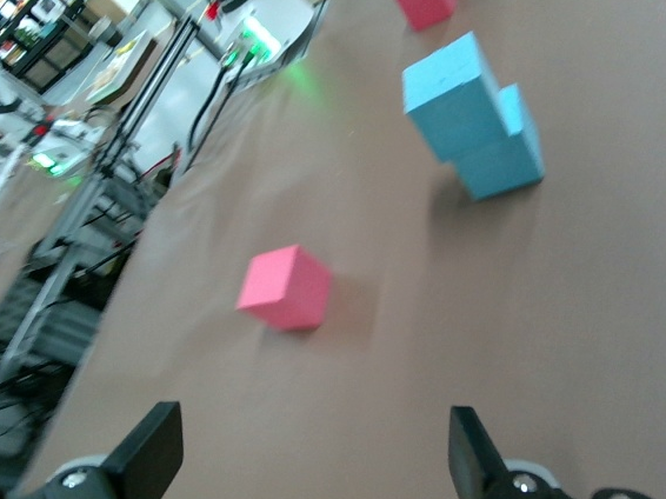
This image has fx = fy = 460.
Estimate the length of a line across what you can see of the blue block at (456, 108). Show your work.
True span ≈ 8.0 cm
Edge pixels: (430, 55), (476, 148)
Apparent span = sqrt((476 - 430)^2 + (148 - 55)^2) = 104 px
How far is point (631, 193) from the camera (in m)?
0.332
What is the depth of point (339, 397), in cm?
38.3
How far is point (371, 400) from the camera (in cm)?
36.4
